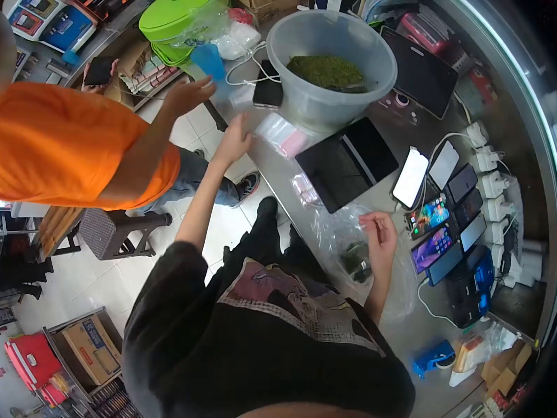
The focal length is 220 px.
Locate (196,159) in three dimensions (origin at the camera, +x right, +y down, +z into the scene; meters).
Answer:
(-0.246, -0.153, 0.611)

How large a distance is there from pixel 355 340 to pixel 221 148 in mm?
403

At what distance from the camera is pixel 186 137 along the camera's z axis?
128.5 cm

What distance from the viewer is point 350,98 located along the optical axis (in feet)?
1.02

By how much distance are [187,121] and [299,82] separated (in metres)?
1.24

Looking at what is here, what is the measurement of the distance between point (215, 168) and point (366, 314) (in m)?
0.40

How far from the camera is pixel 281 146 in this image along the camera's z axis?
51.9cm

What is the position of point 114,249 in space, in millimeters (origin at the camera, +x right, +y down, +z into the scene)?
(-856, 219, 878)

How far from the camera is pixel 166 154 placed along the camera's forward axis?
1.565 ft

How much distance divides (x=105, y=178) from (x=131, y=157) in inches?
4.84

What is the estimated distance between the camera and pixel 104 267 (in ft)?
4.31

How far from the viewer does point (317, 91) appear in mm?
310

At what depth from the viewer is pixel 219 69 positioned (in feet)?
1.73

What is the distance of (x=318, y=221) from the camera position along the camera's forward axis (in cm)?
52.1

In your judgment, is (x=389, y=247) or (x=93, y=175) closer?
(x=93, y=175)

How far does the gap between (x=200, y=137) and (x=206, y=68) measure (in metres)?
0.87

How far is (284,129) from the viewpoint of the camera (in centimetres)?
52.8

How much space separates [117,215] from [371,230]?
3.617ft

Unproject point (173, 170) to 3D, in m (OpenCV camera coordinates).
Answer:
(-0.280, -0.105, 0.520)
